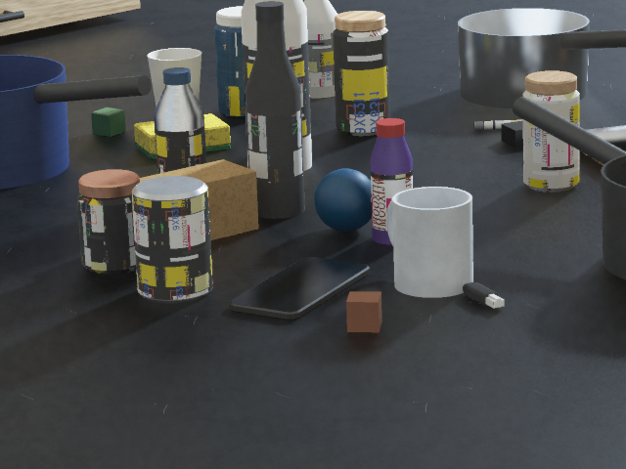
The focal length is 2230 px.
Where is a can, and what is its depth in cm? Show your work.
Location: (172, 238)
Edge pixels: (169, 176), (175, 302)
Size in the image = √((175 − 169)² + (302 − 176)²) = 126 px
Physical size ≈ 12.5 cm
Depth = focal length × physical size ÷ size in the image = 2230 × 12.5 ÷ 126 = 221.2 cm
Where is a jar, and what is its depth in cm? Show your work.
Location: (361, 71)
Edge pixels: (359, 10), (363, 135)
Size in the image = √((363 − 359)² + (135 − 10)²) = 125 px
Physical size ≈ 15.2 cm
Depth = focal length × physical size ÷ size in the image = 2230 × 15.2 ÷ 125 = 271.2 cm
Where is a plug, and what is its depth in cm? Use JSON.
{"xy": [482, 295], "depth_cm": 212.6}
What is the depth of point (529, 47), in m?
2.81
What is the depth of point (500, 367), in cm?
197.4
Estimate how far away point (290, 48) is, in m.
2.55
